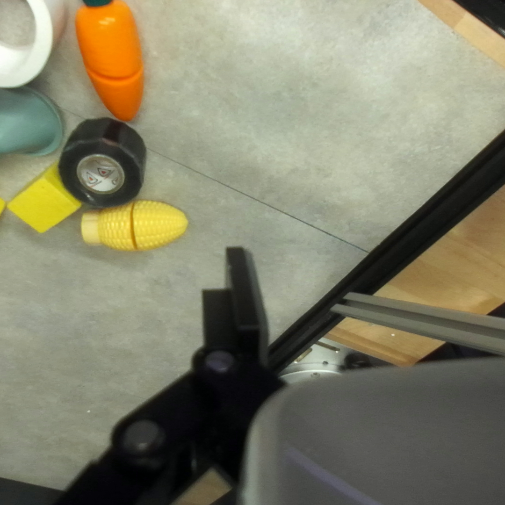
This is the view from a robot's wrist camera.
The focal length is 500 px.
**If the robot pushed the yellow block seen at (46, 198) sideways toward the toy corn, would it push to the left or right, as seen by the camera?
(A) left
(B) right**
(B)

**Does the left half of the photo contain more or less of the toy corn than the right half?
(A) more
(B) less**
(A)

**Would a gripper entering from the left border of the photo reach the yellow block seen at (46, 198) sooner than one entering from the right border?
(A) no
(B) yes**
(B)

